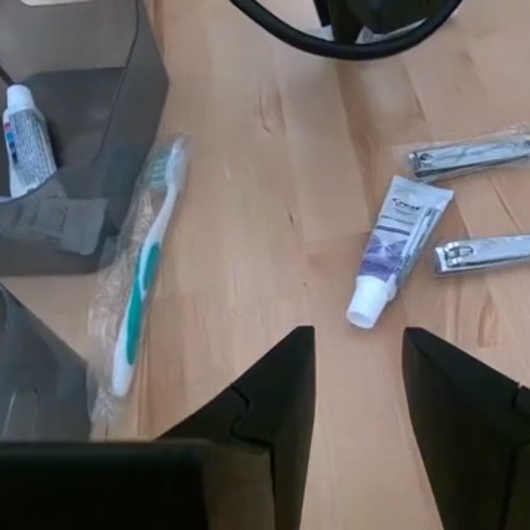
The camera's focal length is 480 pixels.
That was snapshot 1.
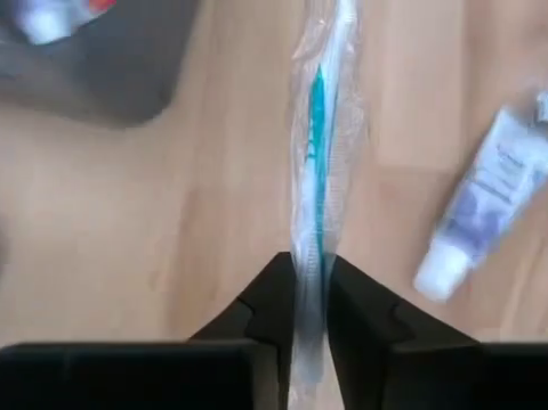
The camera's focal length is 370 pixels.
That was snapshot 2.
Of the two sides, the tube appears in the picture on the right.
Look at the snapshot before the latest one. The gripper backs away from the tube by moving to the right.
